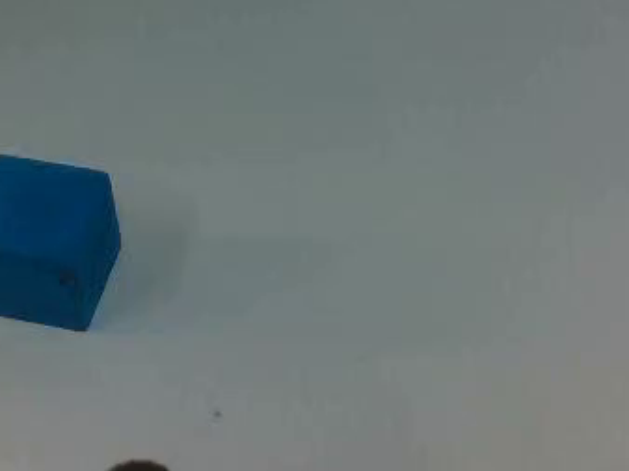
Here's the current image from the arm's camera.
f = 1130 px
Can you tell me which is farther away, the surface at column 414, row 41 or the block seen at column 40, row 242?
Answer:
the surface at column 414, row 41
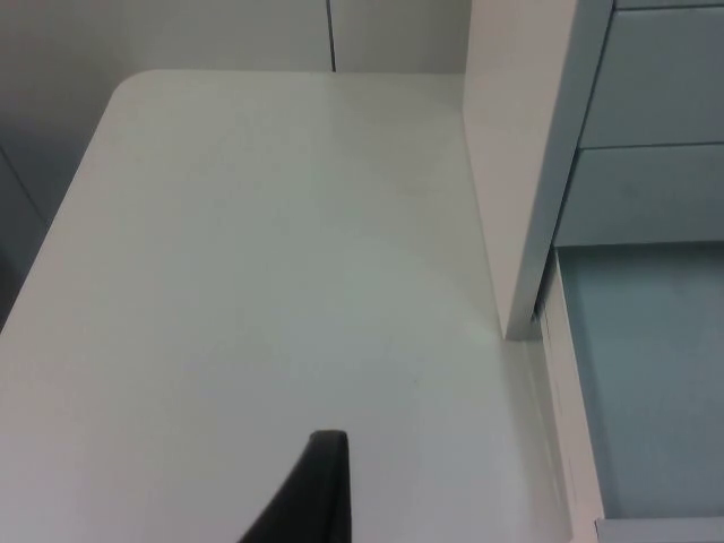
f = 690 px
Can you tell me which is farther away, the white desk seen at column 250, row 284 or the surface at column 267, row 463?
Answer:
the white desk seen at column 250, row 284
